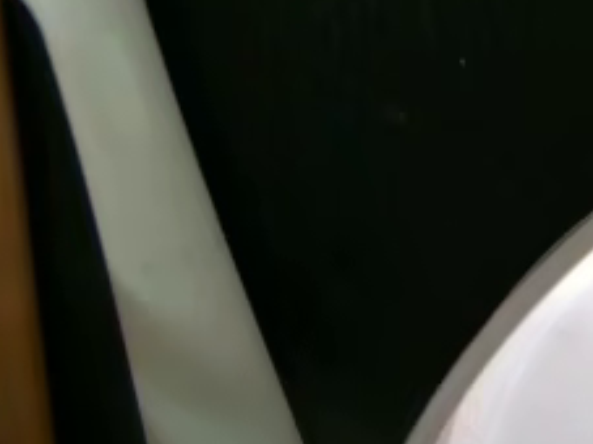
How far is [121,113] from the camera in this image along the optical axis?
10.3cm

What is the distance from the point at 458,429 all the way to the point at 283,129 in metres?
0.042

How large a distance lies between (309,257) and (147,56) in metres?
0.032

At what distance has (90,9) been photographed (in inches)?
3.96

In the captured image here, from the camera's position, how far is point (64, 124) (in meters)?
0.108

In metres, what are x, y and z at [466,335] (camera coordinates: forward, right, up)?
(0.108, 0.022, -0.015)

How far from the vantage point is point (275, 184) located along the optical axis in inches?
4.25

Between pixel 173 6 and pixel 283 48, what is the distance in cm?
1.4

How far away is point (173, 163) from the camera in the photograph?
0.104 m

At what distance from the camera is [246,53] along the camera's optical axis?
0.348 ft

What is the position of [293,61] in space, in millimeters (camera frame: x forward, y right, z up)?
(106, 0, 20)

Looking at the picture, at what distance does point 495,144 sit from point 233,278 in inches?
1.44

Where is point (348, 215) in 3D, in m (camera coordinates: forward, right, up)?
(0.108, 0.007, 0.001)

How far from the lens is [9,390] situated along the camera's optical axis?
113 millimetres

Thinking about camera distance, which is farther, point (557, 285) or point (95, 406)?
point (95, 406)

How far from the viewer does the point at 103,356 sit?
0.113 metres

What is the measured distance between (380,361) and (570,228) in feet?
0.098

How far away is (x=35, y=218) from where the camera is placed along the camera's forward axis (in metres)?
0.111
